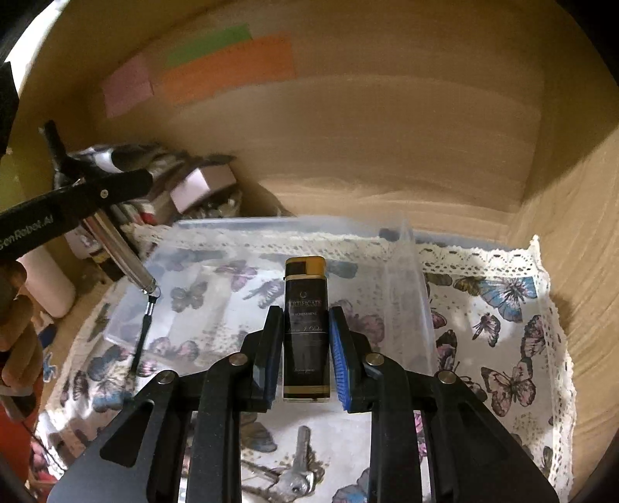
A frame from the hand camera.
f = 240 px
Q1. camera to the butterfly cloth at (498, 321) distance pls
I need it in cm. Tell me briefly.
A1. In camera coordinates, the butterfly cloth at (498, 321) has a depth of 18.3 cm.

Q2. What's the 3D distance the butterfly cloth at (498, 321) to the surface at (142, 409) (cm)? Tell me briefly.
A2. The distance of the butterfly cloth at (498, 321) from the surface at (142, 409) is about 28.8 cm.

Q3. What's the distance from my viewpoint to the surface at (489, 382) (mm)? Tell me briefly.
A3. From where the picture was taken, the surface at (489, 382) is about 145 mm away.

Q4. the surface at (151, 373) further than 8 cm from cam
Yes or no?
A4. Yes

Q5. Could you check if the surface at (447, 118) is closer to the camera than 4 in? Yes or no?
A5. No

